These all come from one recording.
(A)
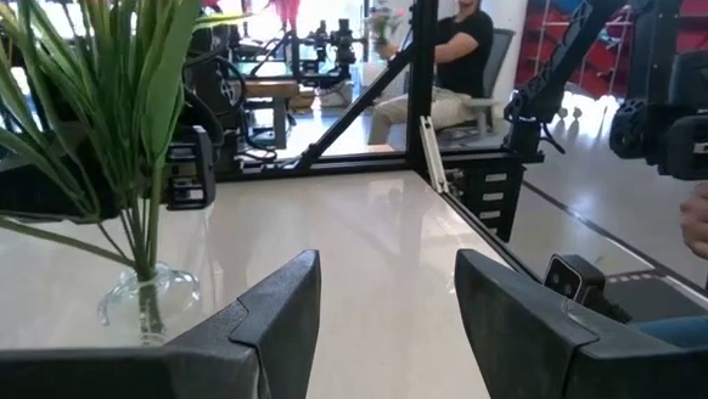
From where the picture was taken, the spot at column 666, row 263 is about 6.7 ft away.
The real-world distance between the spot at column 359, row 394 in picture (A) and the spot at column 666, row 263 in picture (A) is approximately 7.7 ft.
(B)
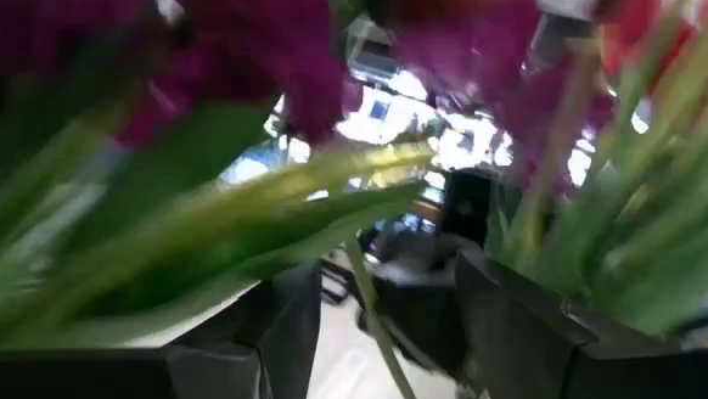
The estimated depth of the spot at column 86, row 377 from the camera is 0.1 ft.
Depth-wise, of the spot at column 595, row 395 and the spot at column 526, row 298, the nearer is the spot at column 595, row 395.
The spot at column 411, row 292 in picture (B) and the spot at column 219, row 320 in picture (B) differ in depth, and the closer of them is the spot at column 219, row 320 in picture (B).
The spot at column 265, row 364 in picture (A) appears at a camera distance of 0.2 ft.
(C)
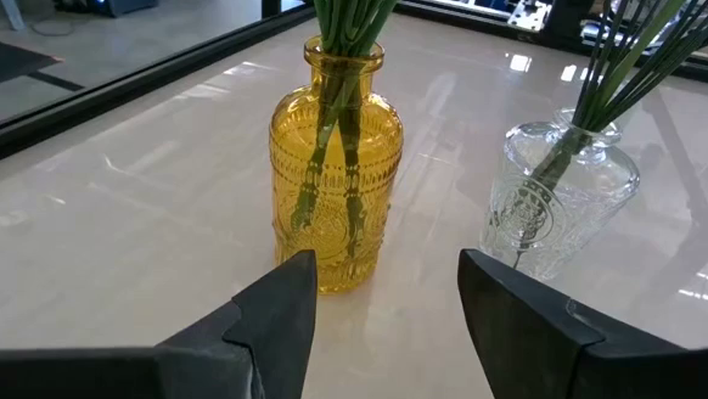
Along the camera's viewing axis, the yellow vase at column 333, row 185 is 0.6 ft out.
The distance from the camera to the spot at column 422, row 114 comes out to 1.3 ft.
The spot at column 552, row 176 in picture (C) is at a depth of 0.6 ft.
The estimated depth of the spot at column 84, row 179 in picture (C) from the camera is 0.9 ft.
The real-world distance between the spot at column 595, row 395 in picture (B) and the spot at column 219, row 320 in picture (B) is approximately 0.2 ft.
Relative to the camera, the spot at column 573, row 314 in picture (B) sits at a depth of 0.2 ft.
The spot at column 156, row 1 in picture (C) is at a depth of 11.4 ft.
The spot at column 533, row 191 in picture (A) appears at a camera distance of 9.7 ft.
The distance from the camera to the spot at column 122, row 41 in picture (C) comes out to 8.9 ft.
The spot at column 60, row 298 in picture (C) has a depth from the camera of 0.7 ft.
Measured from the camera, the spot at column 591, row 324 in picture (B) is 0.2 ft away.
